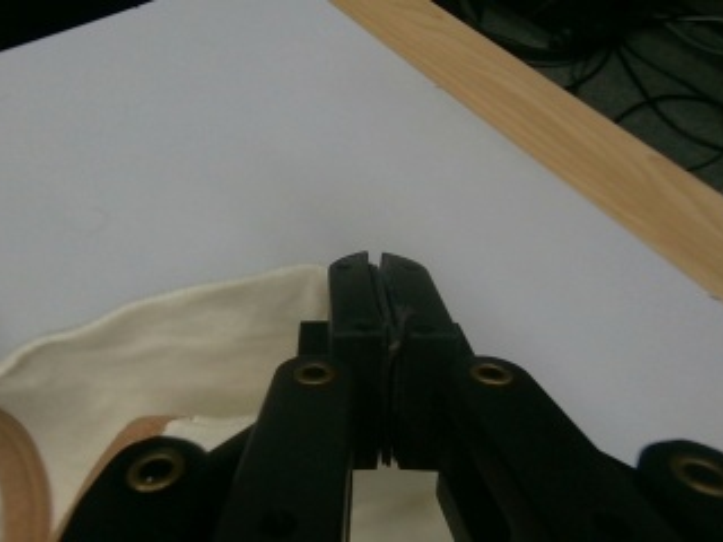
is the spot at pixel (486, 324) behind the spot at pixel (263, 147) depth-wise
No.
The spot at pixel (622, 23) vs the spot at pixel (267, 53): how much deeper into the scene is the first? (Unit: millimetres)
1125 millimeters.
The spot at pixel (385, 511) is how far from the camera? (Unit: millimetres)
187 millimeters.
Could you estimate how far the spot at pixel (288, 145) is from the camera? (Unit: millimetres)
291 millimeters.
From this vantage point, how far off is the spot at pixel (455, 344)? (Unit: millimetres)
78 millimeters.
